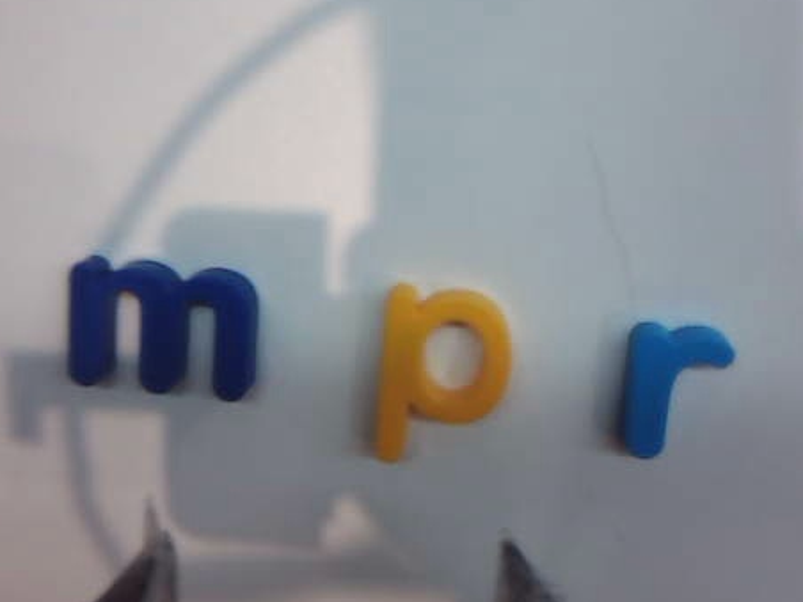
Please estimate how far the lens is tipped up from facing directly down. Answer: 16°
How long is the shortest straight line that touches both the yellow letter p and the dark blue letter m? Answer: 22 mm
